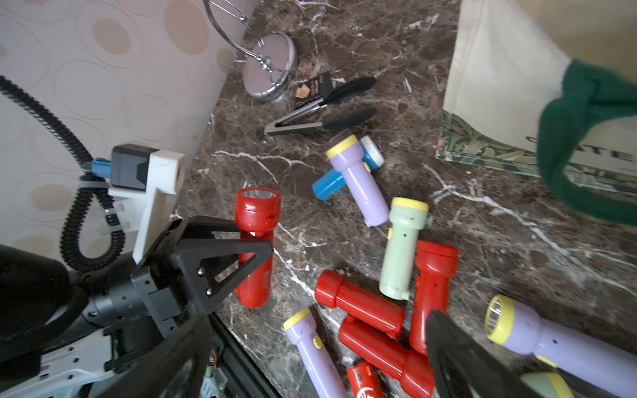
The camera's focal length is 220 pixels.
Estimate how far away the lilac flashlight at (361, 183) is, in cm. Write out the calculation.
True span ≈ 11.8 cm
Opposite edges: (339, 143), (383, 222)
Span in the image = √((383 - 339)² + (222 - 143)²) = 90 px
Depth = focal length × true span / span in the image = 220 × 11.8 / 90 = 28.8 cm
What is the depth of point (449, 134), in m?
0.291
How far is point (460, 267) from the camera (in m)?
0.280
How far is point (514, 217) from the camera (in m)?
0.264
